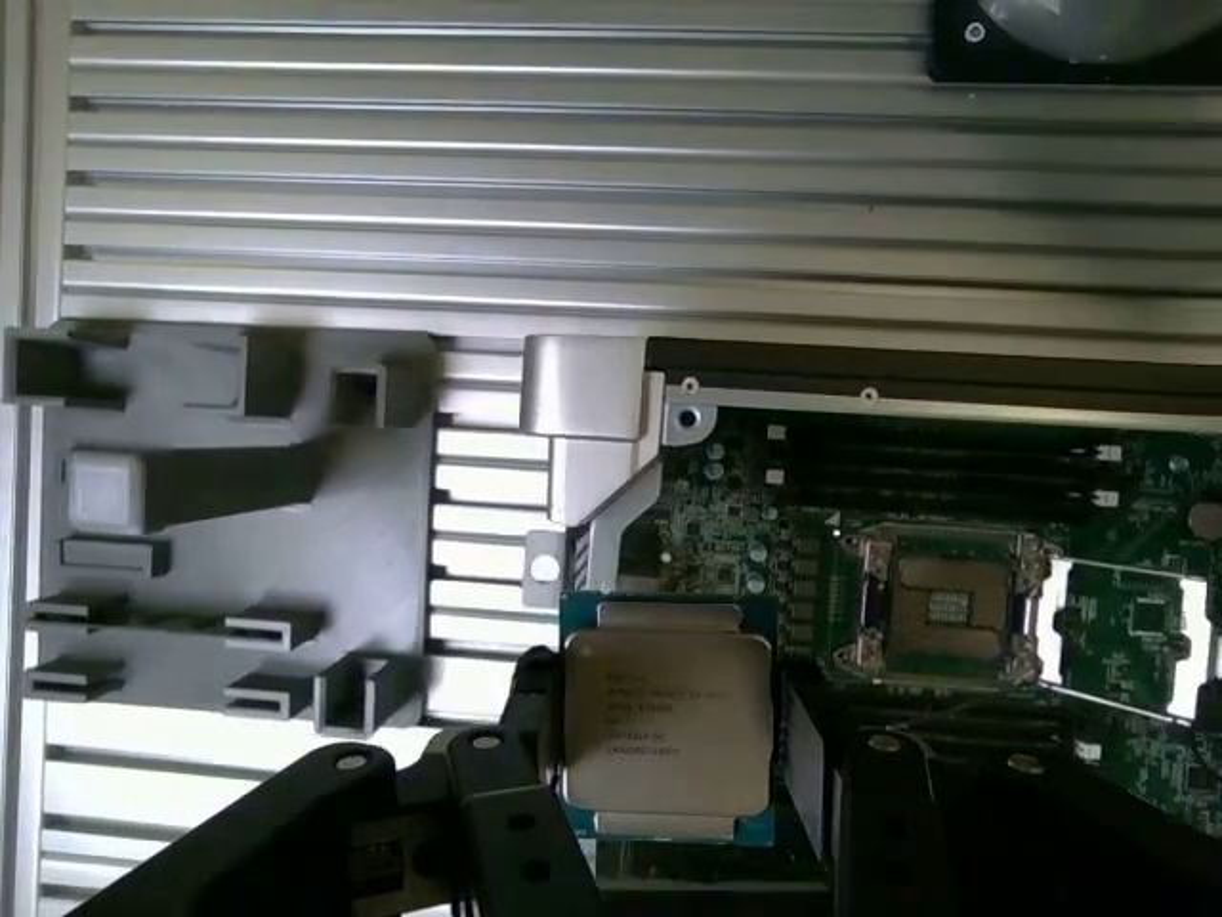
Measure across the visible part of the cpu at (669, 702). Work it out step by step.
True span ~ 4.5 cm
Edge pixels: (668, 840), (671, 596)
Span in the image = sqrt((671 - 668)**2 + (840 - 596)**2) = 244 px
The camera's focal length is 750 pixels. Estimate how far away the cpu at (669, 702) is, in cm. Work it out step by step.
Distance from the camera = focal length * true span / span in the image = 750 * 4.5 / 244 = 13.8 cm
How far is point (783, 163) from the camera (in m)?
0.378
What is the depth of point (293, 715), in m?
0.373
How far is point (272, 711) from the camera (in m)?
0.371
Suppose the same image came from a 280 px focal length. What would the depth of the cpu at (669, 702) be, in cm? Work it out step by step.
Distance from the camera = focal length * true span / span in the image = 280 * 4.5 / 244 = 5.2 cm
